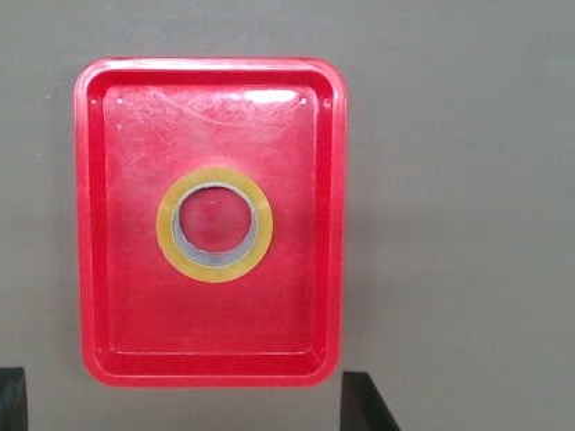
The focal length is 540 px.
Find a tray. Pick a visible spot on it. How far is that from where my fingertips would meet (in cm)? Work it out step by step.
Where the fingertips would meet: pixel (189, 384), depth ≈ 16.4 cm
Tray: pixel (110, 312), depth ≈ 57.1 cm
Ahead = object depth - fingertip depth = 57.1 - 16.4 = 40.7 cm
Right of the fingertips ≈ -11.2 cm
Down from the fingertips ≈ 7.2 cm
Distance = √(ahead² + right² + down²) = √(40.7² + (-11.2)² + 7.2²) = 42.8 cm
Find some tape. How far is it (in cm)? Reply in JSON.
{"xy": [215, 226], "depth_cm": 56.3}
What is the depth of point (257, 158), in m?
0.555
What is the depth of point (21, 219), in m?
0.562
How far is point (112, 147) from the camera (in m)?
0.554
